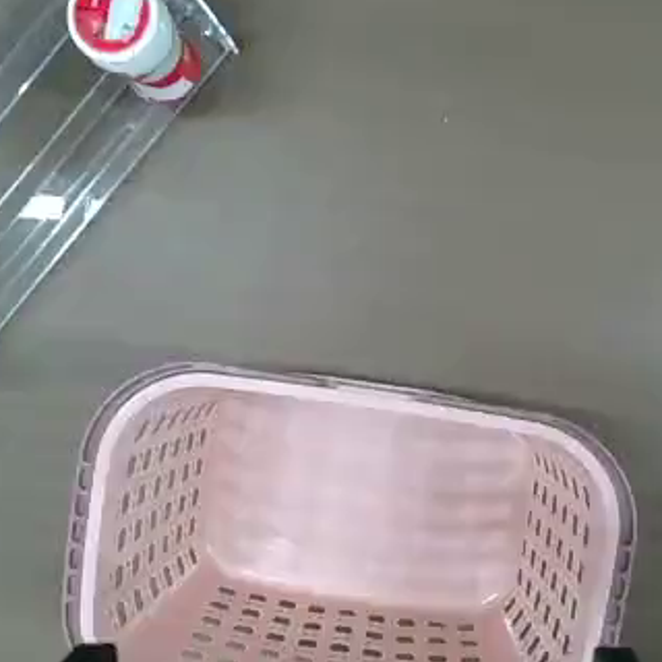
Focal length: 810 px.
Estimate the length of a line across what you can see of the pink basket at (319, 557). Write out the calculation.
Physical size ≈ 29.9 cm
Edges: (74, 522), (624, 603)
Size in the image = √((624 − 74)² + (603 − 522)²) = 556 px
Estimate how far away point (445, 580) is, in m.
0.60
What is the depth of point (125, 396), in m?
0.42
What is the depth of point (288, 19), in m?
0.57
